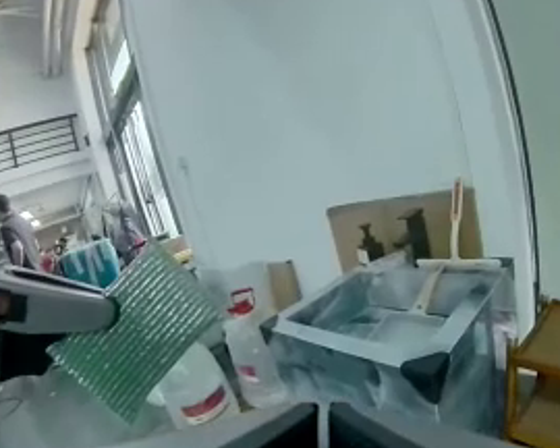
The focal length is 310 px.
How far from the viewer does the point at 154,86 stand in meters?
2.429

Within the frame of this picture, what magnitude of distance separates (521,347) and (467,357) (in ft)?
0.554

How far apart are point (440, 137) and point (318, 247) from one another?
730mm

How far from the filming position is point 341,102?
1.083m

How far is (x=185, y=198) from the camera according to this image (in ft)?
7.996

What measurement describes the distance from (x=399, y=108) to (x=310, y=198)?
55.7cm

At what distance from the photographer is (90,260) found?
237.9cm

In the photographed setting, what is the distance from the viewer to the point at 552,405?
52.2 centimetres

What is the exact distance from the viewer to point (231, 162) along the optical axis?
177.8cm

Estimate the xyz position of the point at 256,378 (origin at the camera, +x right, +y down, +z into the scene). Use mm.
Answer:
(-118, 662, 1263)

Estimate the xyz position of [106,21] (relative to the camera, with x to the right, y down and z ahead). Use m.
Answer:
(-2.613, -2.977, 4.090)

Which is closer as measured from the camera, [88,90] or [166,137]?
[166,137]

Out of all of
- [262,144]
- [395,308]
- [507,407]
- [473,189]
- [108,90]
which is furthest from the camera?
[108,90]

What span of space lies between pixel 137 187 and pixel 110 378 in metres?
4.512

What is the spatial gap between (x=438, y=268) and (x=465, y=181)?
0.268 m

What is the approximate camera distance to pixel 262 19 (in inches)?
50.80

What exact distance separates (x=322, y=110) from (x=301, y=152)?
208 mm

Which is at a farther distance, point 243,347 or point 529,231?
point 243,347

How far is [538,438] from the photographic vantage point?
462 mm

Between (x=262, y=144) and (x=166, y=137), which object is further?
(x=166, y=137)

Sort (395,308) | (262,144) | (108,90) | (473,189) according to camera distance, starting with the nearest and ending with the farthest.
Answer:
(473,189)
(395,308)
(262,144)
(108,90)

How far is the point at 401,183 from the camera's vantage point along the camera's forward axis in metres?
0.973

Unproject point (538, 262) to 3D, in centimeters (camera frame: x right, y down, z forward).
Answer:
(85.1, 11.2, 81.9)
